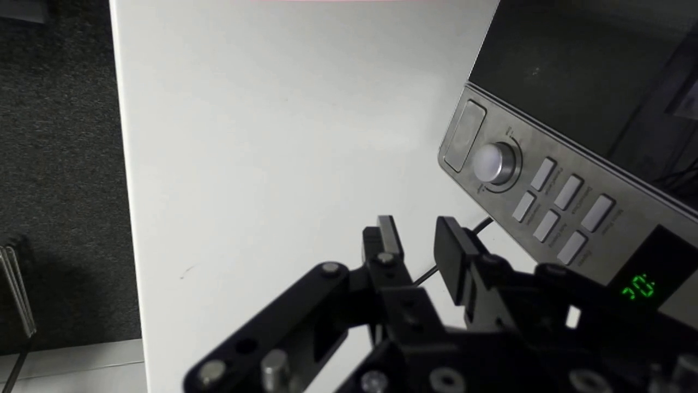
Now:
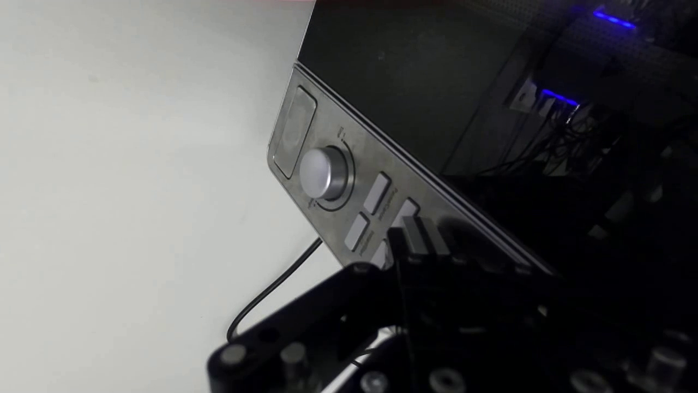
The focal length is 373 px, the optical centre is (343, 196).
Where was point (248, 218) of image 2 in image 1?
[415, 210]
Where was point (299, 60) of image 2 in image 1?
[469, 80]
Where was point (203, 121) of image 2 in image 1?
[393, 130]
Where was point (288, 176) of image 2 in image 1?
[458, 170]
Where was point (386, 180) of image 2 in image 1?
[552, 162]
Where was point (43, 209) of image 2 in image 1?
[291, 192]
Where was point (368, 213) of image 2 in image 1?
[535, 190]
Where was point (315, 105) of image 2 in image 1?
[484, 112]
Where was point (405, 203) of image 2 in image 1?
[570, 178]
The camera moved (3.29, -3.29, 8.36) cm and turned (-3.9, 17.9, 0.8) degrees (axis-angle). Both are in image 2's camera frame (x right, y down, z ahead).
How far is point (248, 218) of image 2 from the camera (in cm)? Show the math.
Same point in image 1: (415, 210)
Lens distortion: small
With the camera's turn undone = (415, 210) rotated by (3.9, -17.9, -0.8) degrees = (297, 184)
Shift in x = 297 - 248 = 49 px
Pixels from centre = 297 - 343 = -46 px
Depth = (focal length × move right - pixels from centre × move ahead) / shift = (373 × 3.29 - (-46) × 8.36) / 49 = (1227.17 - (-384.56)) / 49 = 1611.73 / 49 = 32.9 cm
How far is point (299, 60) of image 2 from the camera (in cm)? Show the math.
Same point in image 1: (469, 80)
Lens distortion: small
With the camera's turn undone = (469, 80) rotated by (3.9, -17.9, -0.8) degrees = (348, 57)
Shift in x = 348 - 299 = 49 px
Pixels from centre = 348 - 343 = 5 px
Depth = (focal length × move right - pixels from centre × move ahead) / shift = (373 × 3.29 - 5 × 8.36) / 49 = (1227.17 - 41.8) / 49 = 1185.37 / 49 = 24.2 cm
